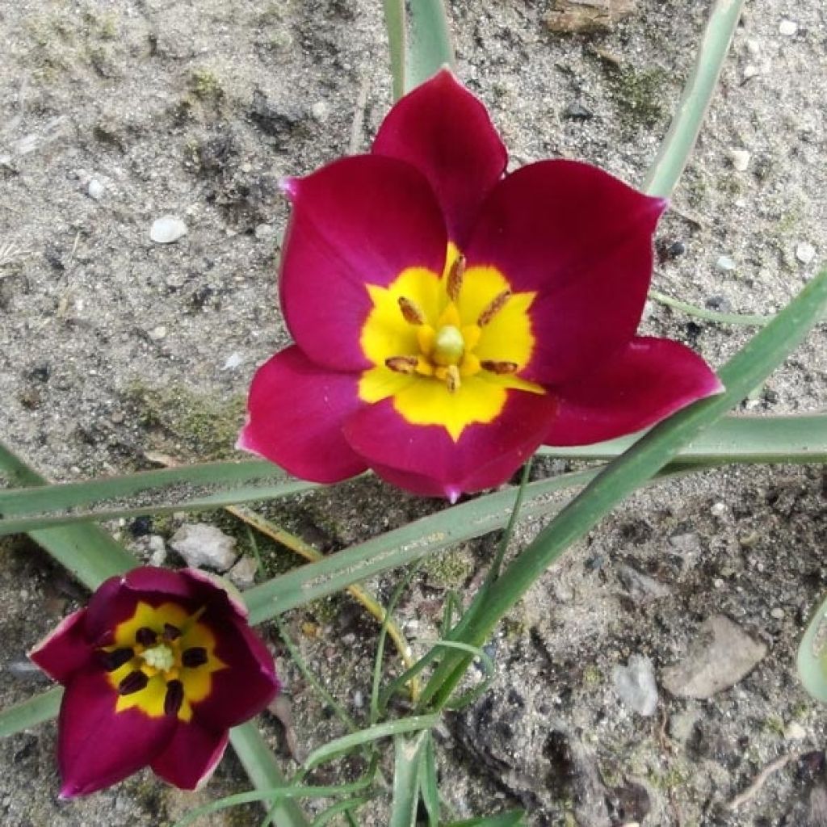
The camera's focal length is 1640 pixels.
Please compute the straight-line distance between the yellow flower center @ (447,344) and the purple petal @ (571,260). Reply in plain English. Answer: 0.8 inches
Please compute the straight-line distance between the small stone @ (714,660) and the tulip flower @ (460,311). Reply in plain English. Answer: 2.8 inches
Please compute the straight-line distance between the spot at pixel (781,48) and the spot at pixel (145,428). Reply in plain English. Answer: 5.4 inches
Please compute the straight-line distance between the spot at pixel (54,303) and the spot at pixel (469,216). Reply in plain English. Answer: 3.2 inches
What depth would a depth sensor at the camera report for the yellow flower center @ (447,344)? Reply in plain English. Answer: Roughly 9.2 inches.
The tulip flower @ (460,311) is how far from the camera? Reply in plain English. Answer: The depth is 9.6 inches.
